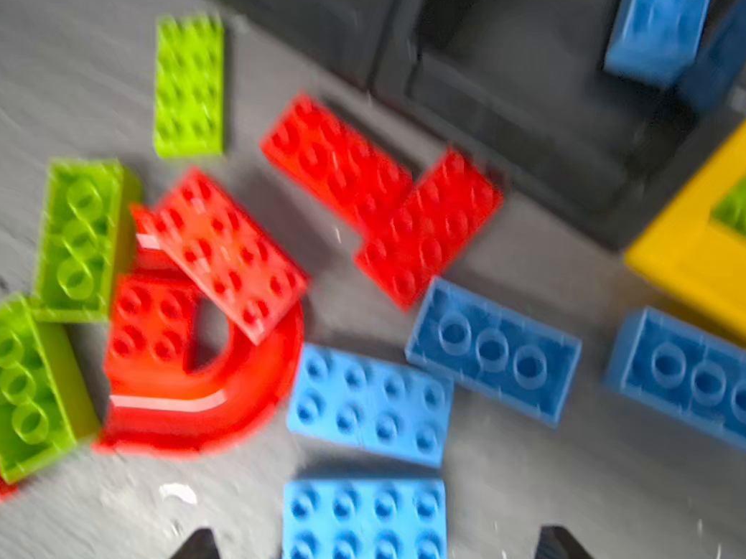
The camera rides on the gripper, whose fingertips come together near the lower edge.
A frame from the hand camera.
Prompt: whats the distance gripper tips -> the black bin at (543, 170)
I need it in centimeters. Roughly is fine.
Response: 14 cm away.

